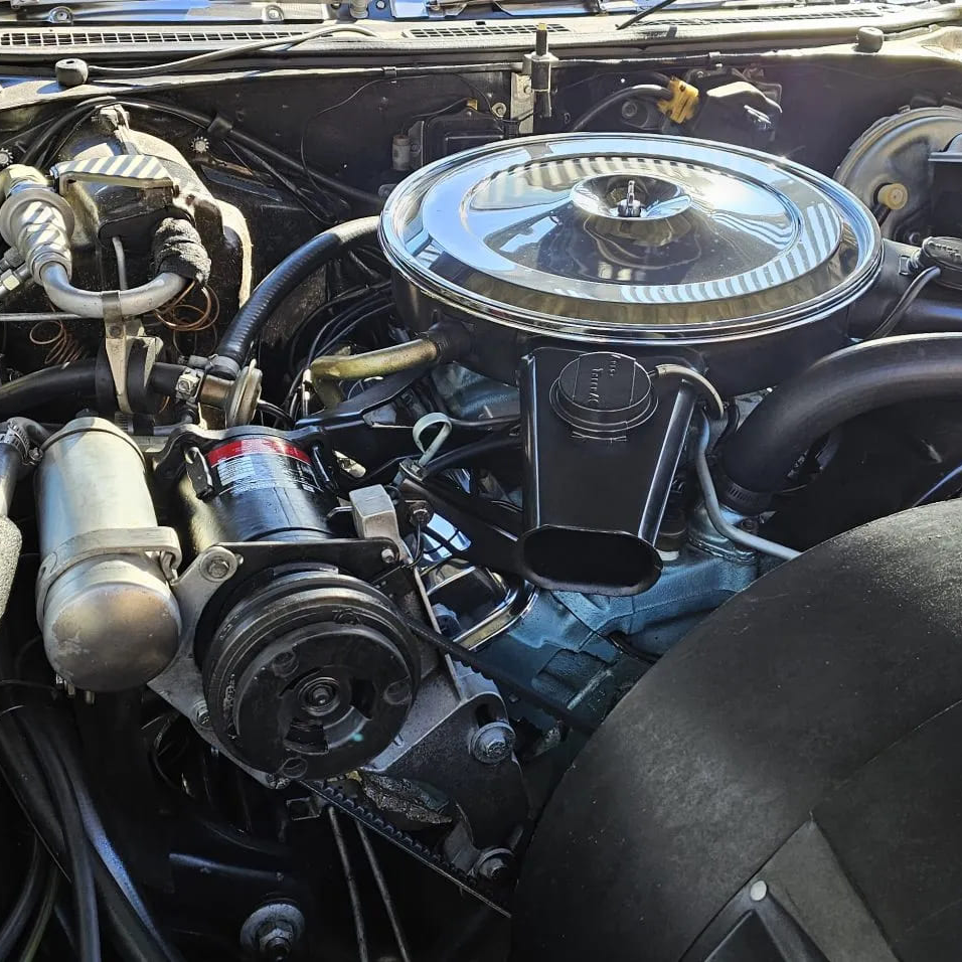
- camera to the black rubber hose at [57, 389] distance pls
Report lengths in mm.
- ~1325 mm
- Of the chrome air cleaner housing at [633, 254] and the silver receiver drier canister at [103, 560], which sits deeper in the scene?
- the chrome air cleaner housing
- Depth reading at the point at [556, 504] (mm)?
- ~1131 mm
- Which lies at a shorter distance from the camera: the point at [747, 97] or the point at [758, 729]?
- the point at [758, 729]
